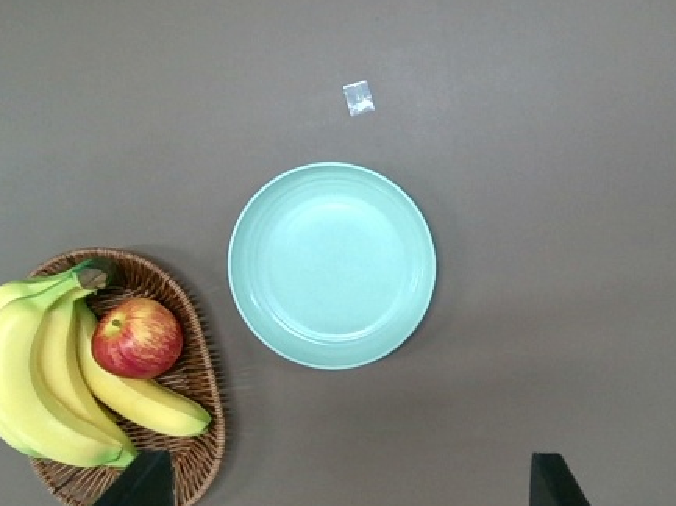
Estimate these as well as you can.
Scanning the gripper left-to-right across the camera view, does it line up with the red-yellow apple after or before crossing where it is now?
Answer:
before
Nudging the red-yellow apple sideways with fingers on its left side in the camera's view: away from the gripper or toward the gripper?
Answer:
toward the gripper
